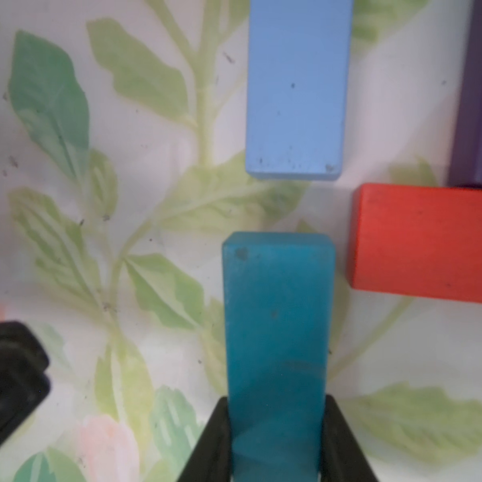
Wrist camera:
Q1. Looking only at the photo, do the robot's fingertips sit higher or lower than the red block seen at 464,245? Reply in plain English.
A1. The robot's fingertips are lower in the photo.

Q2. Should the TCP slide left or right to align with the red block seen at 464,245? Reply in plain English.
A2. Easy: right.

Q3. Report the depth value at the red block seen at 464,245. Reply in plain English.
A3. 75 mm, roughly.

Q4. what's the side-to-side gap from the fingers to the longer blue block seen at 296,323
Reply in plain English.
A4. It's 5 mm right.

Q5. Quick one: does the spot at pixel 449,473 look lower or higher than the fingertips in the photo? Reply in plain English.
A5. The spot at pixel 449,473 is lower in the photo.

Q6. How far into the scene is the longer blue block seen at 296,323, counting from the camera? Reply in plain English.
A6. It's about 73 mm away.

